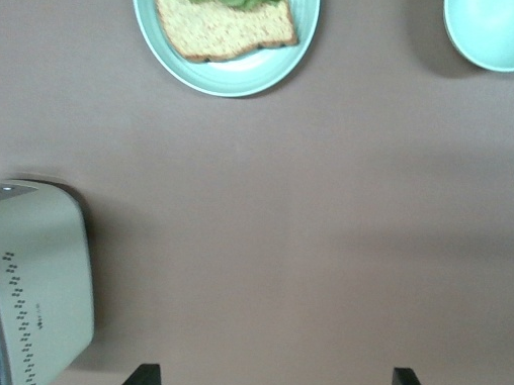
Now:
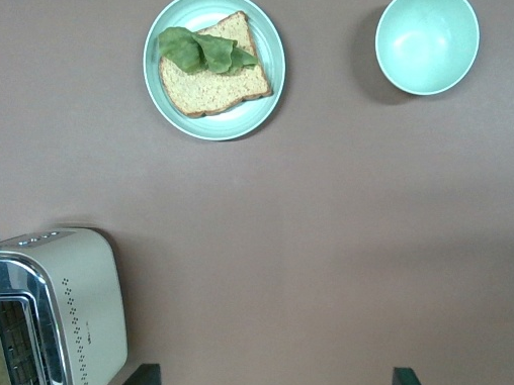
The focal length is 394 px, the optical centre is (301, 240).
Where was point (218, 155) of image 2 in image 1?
[220, 114]
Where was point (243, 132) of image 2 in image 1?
[254, 90]
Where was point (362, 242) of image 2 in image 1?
[383, 243]
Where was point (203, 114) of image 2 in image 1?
[206, 59]
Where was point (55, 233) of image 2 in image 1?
[8, 189]
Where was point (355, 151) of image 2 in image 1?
[392, 131]
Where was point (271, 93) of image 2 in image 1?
[296, 42]
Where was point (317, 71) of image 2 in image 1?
[359, 19]
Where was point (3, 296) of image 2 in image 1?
out of view
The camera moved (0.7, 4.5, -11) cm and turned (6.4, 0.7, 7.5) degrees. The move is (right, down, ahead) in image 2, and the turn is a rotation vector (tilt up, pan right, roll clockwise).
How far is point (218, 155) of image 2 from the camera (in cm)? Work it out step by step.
Same point in image 1: (220, 114)
Lens distortion: small
With the camera's turn undone = (220, 114) rotated by (-6.4, -0.7, -7.5) degrees = (205, 172)
Shift in y = 172 - 155 = 17 px
Pixels from centre = 172 - 240 = -68 px
Depth = (focal length * move down - pixels from centre * move ahead) / shift = (394 * 4.5 - (-68) * (-11)) / 17 = (1773 - 748) / 17 = 1025 / 17 = 60.3 cm
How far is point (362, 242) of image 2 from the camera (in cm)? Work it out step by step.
Same point in image 1: (383, 243)
Lens distortion: small
With the camera's turn undone = (383, 243) rotated by (-6.4, -0.7, -7.5) degrees = (381, 277)
Shift in y = 277 - 242 = 35 px
Pixels from centre = 277 - 240 = 37 px
Depth = (focal length * move down - pixels from centre * move ahead) / shift = (394 * 4.5 - 37 * (-11)) / 35 = (1773 - (-407)) / 35 = 2180 / 35 = 62.3 cm
